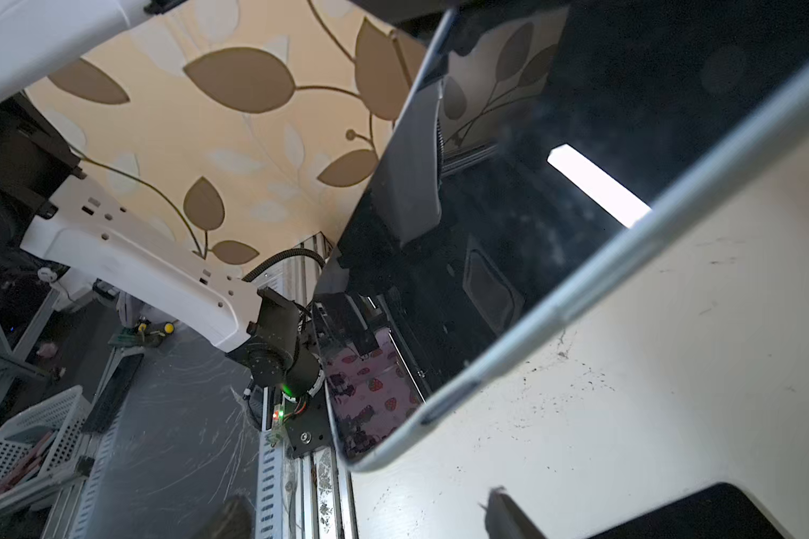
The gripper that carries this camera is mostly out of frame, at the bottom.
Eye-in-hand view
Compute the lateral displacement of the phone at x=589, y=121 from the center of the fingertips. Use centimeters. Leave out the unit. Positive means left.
-3.7
